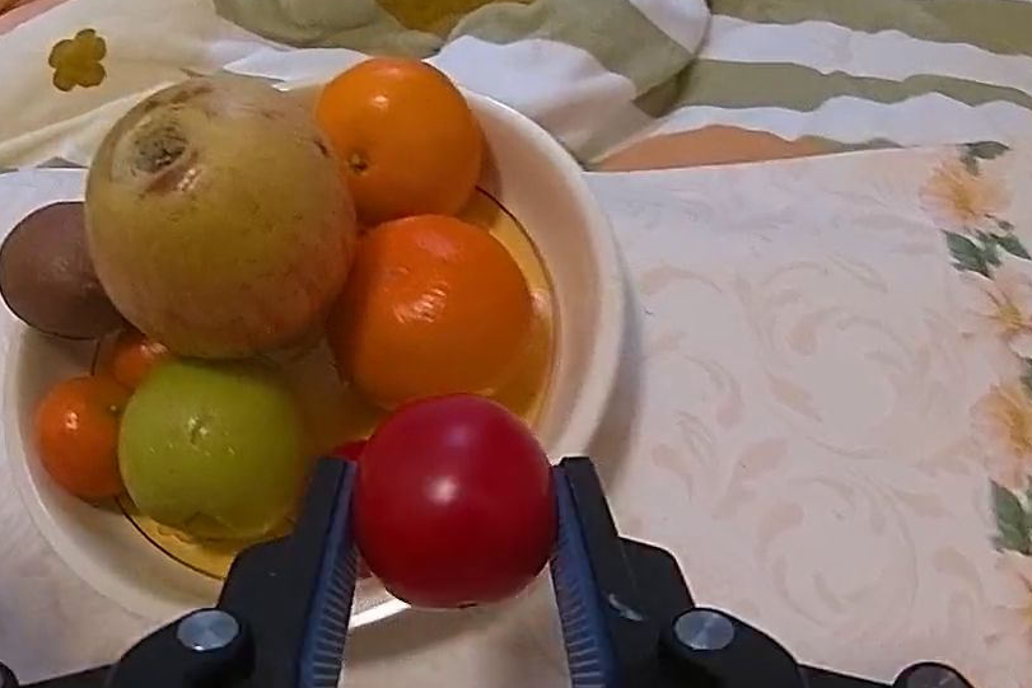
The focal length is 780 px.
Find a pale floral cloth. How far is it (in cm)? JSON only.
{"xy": [891, 435], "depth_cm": 20.8}
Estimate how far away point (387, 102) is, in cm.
23.9
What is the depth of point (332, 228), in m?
0.189
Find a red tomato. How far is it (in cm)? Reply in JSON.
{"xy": [447, 524], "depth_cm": 10.4}
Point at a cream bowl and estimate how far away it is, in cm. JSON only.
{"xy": [601, 284], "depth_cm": 21.7}
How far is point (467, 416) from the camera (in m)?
0.114
